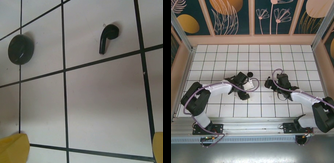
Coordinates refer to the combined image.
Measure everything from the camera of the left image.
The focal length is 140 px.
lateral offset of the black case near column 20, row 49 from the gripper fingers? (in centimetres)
10.4 cm to the left
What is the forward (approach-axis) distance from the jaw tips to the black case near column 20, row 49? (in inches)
6.1 in
